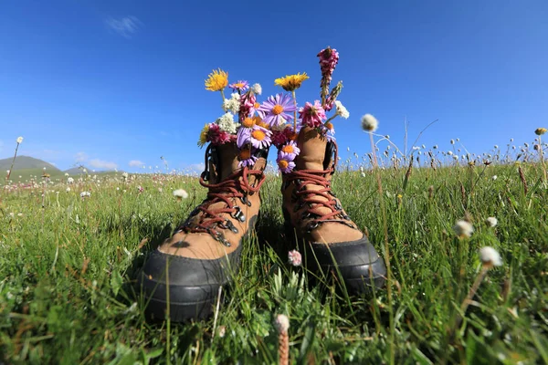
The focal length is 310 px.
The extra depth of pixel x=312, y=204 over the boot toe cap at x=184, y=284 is 14.3 centimeters.
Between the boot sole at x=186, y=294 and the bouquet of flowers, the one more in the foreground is the boot sole.
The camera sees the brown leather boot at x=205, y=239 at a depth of 40.5 centimeters.
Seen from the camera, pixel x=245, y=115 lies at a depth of 48.6 centimeters.
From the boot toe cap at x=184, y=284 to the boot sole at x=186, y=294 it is 1.1 centimeters.
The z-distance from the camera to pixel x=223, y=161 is 50.9 centimeters.
